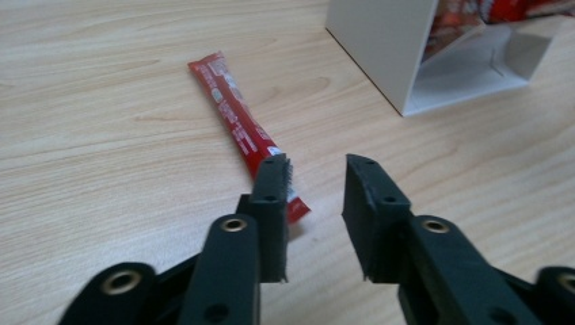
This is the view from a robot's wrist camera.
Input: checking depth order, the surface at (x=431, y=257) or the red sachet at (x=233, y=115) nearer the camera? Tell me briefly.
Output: The surface at (x=431, y=257).
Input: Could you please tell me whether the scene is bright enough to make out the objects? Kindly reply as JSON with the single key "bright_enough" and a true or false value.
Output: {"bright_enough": true}
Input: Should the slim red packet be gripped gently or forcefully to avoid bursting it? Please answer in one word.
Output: Gently
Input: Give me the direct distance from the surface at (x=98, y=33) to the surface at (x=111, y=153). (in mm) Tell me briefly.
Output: 132 millimeters
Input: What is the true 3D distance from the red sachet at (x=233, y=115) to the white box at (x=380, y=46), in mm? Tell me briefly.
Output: Straight line: 120 millimeters.
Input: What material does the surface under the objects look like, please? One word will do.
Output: Wood
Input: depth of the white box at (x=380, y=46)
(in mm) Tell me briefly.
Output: 213 millimeters from the camera.
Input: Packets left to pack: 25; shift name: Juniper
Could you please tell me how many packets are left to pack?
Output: 25 packets
